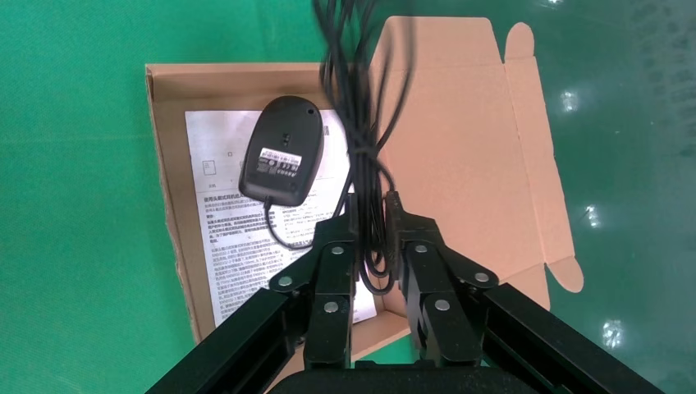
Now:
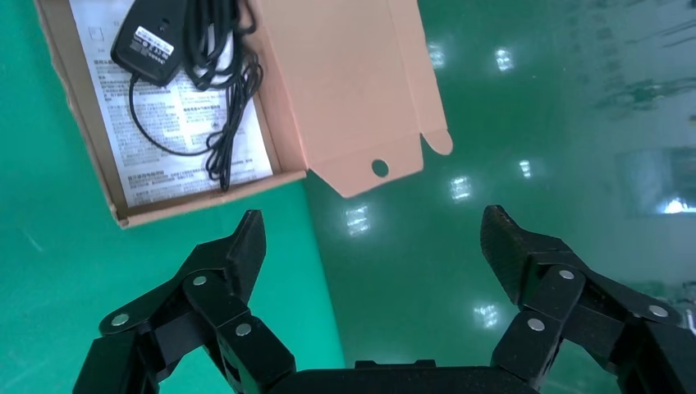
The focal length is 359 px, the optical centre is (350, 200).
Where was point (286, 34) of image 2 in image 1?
[409, 162]
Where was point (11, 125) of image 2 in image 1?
[116, 281]
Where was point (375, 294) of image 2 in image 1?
out of view
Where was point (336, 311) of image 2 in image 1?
out of view
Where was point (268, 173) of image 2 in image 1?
[372, 314]
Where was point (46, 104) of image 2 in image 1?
[152, 253]
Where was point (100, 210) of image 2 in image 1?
hidden
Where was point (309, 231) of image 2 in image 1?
hidden
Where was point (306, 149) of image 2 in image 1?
hidden
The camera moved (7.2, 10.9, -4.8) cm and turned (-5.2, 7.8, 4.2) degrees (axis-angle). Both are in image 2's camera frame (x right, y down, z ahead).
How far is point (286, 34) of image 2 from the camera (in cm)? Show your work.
Match in image 1: (409, 162)
Lens distortion: small
Without the rotation = (409, 162) rotated by (5.2, -7.8, -4.2) degrees = (356, 127)
Shift in y = 127 - 34 = 93 px
Pixels from centre = 127 - 200 = -73 px
Depth = (focal length * move down - pixels from centre * move ahead) / shift = (359 * 10.9 - (-73) * (-4.8)) / 93 = (3913.1 - 350.4) / 93 = 3562.7 / 93 = 38.3 cm
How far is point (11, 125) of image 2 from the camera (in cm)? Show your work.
Match in image 1: (116, 281)
Lens distortion: small
Without the rotation = (116, 281) rotated by (5.2, -7.8, -4.2) degrees = (51, 274)
Shift in y = 274 - 125 = 149 px
Pixels from centre = 274 - 200 = 74 px
Depth = (focal length * move down - pixels from centre * move ahead) / shift = (359 * 10.9 - 74 * (-4.8)) / 149 = (3913.1 - (-355.2)) / 149 = 4268.3 / 149 = 28.6 cm
